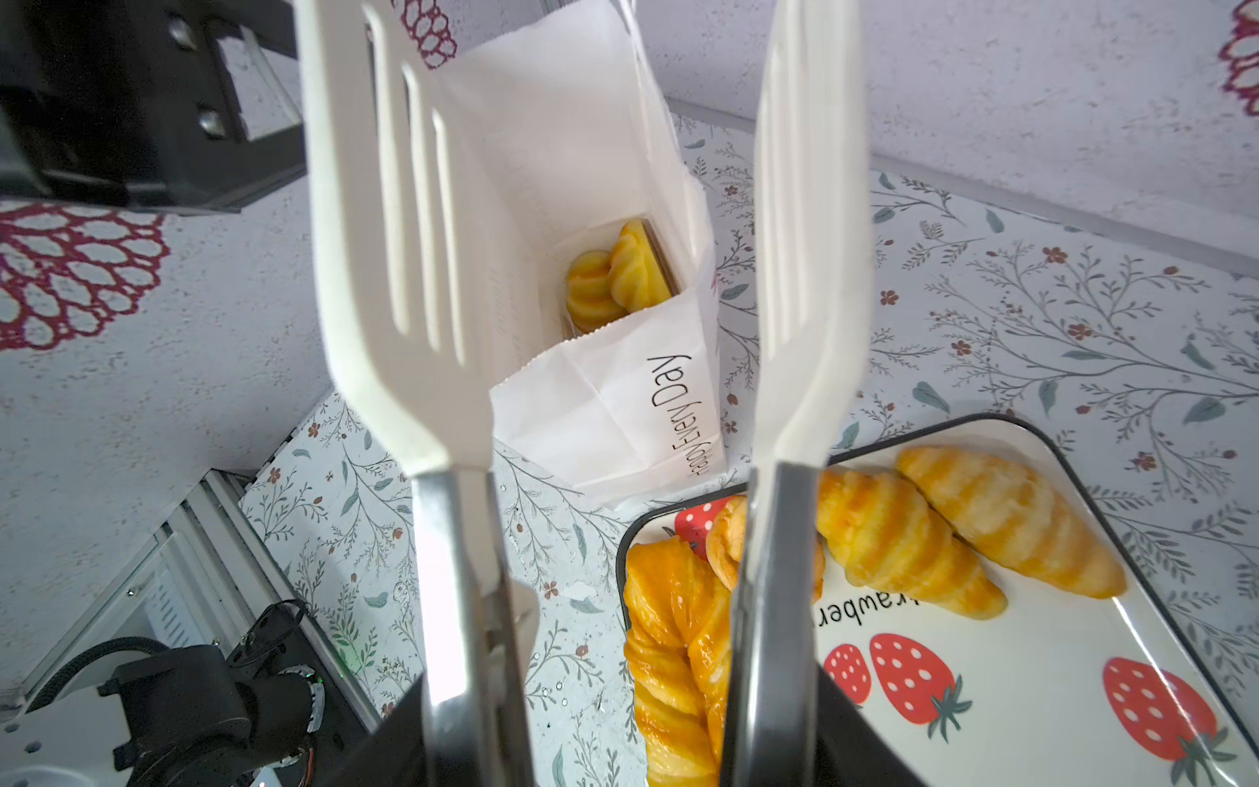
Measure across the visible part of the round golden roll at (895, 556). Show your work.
Actual span ≈ 7.1 cm
Opposite edges: (864, 585), (940, 517)
Span in pixels = √((940 − 864)² + (585 − 517)²) = 102 px
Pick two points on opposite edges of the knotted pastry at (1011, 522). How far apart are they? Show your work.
Actual span ≈ 6.3 cm
Opposite edges: (984, 554), (1047, 481)
Span in pixels = √((1047 − 984)² + (554 − 481)²) = 96 px
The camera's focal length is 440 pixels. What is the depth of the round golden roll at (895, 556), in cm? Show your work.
Depth = focal length × actual span ÷ span in pixels = 440 × 7.1 ÷ 102 = 30.6 cm
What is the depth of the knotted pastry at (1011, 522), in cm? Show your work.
Depth = focal length × actual span ÷ span in pixels = 440 × 6.3 ÷ 96 = 28.9 cm
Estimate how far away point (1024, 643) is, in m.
0.30
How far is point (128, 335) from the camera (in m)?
0.44
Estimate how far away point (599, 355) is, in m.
0.18
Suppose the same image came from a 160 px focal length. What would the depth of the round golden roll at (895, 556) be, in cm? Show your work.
Depth = focal length × actual span ÷ span in pixels = 160 × 7.1 ÷ 102 = 11.1 cm
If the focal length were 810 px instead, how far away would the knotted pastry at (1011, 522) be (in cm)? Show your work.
Depth = focal length × actual span ÷ span in pixels = 810 × 6.3 ÷ 96 = 53.2 cm
